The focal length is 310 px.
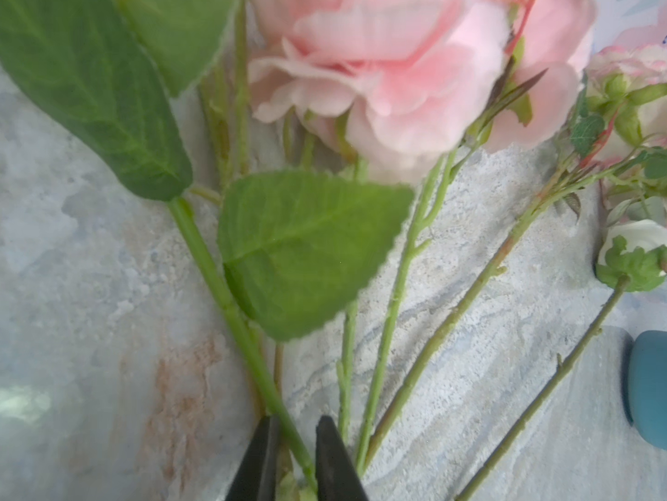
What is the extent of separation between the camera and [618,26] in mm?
317

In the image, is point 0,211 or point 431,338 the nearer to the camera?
point 0,211

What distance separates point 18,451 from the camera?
64 mm

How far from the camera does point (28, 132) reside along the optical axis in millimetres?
69

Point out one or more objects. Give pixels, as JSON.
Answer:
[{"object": "leafy stem", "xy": [239, 325]}]

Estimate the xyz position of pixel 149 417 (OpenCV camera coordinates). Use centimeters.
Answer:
(-5.2, 4.4, 8.1)

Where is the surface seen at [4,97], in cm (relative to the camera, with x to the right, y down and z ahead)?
(-8.0, -3.5, 6.6)

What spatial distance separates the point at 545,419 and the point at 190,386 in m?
0.24

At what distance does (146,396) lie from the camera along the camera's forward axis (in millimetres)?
81

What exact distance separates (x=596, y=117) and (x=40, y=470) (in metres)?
0.33

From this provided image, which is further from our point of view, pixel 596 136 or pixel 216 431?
pixel 596 136

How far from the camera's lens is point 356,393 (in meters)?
0.13

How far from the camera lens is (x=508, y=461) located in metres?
0.19

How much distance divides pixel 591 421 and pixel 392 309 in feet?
0.80

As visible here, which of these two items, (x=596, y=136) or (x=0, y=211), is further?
(x=596, y=136)

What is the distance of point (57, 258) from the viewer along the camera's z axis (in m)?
0.07

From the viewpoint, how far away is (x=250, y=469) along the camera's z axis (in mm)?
68

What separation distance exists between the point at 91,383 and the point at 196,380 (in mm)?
27
